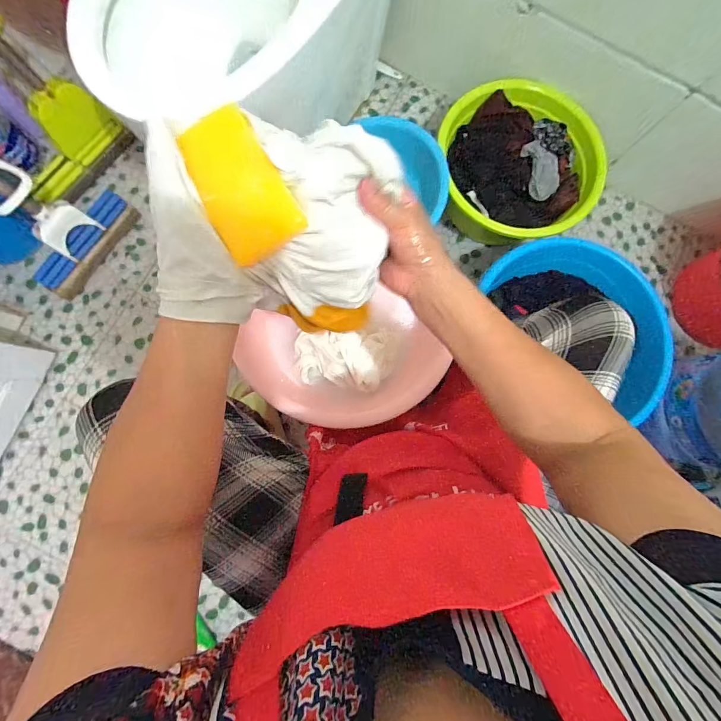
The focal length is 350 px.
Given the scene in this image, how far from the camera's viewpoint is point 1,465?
0.803 meters

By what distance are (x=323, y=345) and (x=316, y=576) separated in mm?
444

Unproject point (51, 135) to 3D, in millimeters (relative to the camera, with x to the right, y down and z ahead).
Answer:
(-690, -504, 784)

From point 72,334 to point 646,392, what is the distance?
1.334 meters

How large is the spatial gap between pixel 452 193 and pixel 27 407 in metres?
1.094

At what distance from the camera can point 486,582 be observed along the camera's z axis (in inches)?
8.30

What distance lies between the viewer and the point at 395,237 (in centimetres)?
32.7

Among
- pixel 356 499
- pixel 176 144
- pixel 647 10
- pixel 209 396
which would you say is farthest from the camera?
pixel 647 10

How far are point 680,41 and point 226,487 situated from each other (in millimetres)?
1135

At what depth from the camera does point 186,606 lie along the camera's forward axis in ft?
0.864

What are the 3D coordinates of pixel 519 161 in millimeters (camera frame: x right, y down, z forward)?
(394, -494, 870)

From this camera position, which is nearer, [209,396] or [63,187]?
[209,396]

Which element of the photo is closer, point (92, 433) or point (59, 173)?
point (92, 433)

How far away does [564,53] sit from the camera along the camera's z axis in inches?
34.83

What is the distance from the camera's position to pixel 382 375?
0.685m

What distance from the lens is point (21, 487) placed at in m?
0.824

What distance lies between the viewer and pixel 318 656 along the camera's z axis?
185 millimetres

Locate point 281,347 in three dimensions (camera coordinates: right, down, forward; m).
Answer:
(-0.157, -0.027, 0.699)

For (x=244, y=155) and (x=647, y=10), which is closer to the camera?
(x=244, y=155)

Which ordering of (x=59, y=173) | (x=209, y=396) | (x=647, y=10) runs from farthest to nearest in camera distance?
(x=59, y=173) > (x=647, y=10) > (x=209, y=396)

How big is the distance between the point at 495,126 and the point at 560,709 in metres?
1.039

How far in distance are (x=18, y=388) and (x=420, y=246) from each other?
3.122 feet

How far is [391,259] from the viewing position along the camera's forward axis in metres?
0.340
